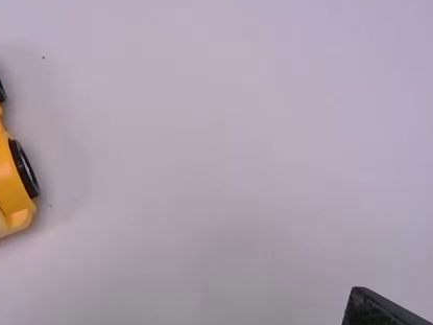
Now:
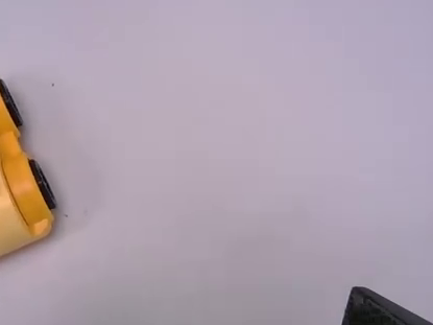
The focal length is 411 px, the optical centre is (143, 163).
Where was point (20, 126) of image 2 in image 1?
[2, 102]
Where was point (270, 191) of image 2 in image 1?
[281, 189]
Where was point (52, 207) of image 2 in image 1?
[34, 195]
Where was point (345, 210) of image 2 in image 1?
[363, 213]
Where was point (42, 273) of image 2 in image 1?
[19, 270]
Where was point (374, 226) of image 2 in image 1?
[394, 232]
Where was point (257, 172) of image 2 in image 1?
[267, 167]
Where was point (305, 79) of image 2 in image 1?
[323, 66]
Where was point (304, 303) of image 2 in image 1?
[314, 316]
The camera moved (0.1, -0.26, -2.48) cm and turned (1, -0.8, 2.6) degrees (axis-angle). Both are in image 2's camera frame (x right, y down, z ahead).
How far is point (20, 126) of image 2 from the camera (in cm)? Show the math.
Same point in image 1: (2, 102)
Lens distortion: small
With the camera's turn undone = (2, 102) rotated by (-1, 0.8, -2.6) degrees = (6, 116)
Disparity in x = 6 - 20 = -14 px
Pixels from centre = 6 - 143 = -137 px
Depth = (focal length * move right - pixels from centre * move ahead) / disparity = (411 * 0.1 - (-137) * (-2.48)) / (-14) = (41.1 - 339.76) / (-14) = -298.66 / (-14) = 21.3 cm
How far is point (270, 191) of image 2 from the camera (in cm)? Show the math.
Same point in image 1: (281, 189)
Lens distortion: small
With the camera's turn undone = (281, 189) rotated by (-1, 0.8, -2.6) degrees = (289, 190)
Disparity in x = 289 - 270 = 19 px
Pixels from centre = 289 - 143 = 146 px
Depth = (focal length * move right - pixels from centre * move ahead) / disparity = (411 * 0.1 - 146 * (-2.48)) / 19 = (41.1 - (-362.08)) / 19 = 403.18 / 19 = 21.2 cm
